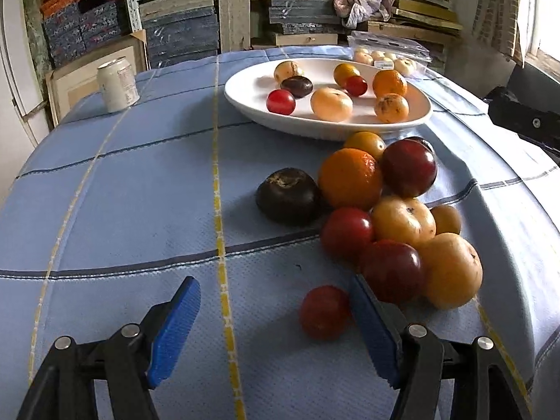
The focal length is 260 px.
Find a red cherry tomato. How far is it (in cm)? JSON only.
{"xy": [348, 231], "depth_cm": 14.1}
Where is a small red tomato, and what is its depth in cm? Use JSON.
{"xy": [281, 102], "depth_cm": 25.0}
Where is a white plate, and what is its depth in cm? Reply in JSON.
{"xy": [249, 87], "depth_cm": 31.9}
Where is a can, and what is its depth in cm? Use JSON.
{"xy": [115, 78], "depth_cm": 31.1}
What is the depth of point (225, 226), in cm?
17.7
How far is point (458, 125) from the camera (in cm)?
28.8
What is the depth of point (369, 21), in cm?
98.7
